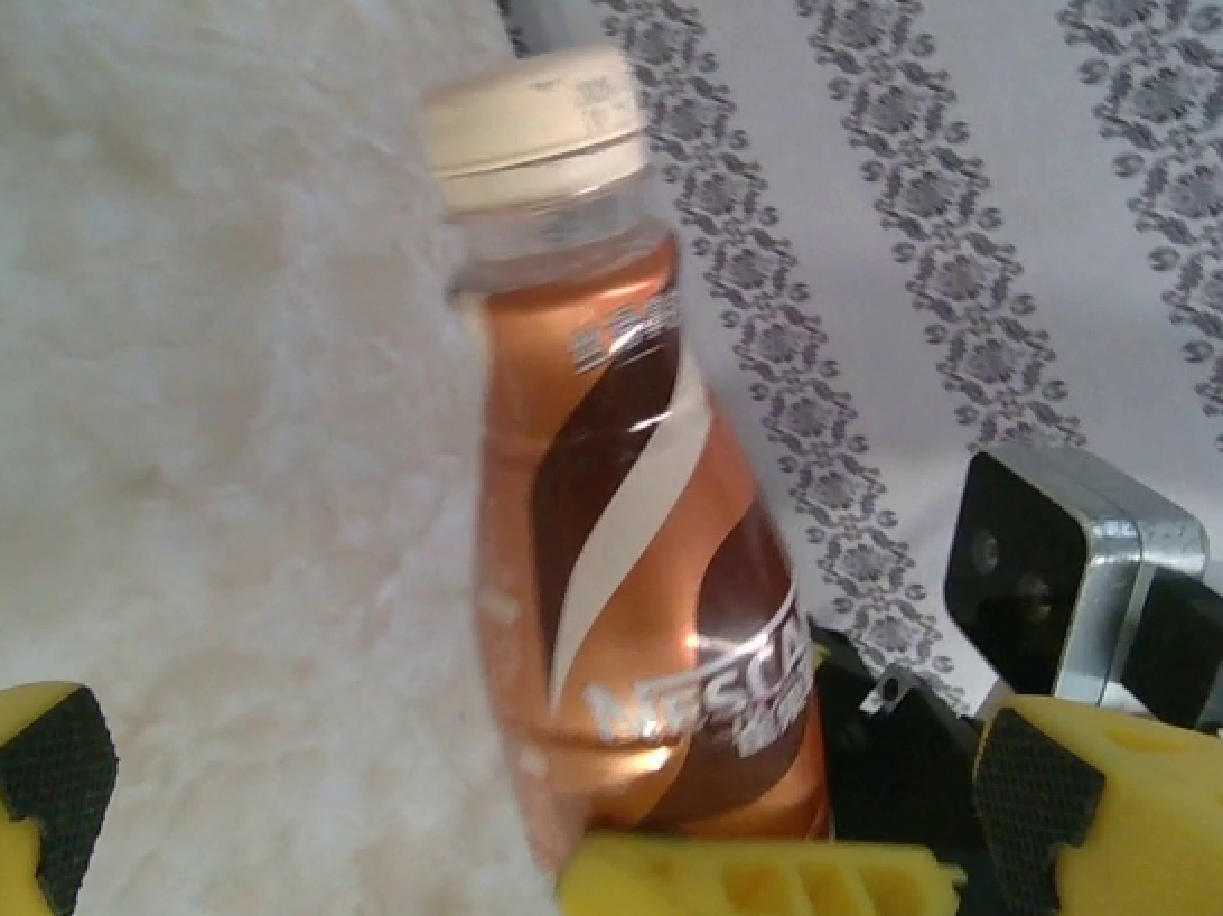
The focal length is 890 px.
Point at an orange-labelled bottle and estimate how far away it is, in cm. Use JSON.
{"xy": [646, 650], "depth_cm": 13.5}
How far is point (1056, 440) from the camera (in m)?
0.572
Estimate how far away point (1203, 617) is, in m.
0.143
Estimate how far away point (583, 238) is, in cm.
12.6
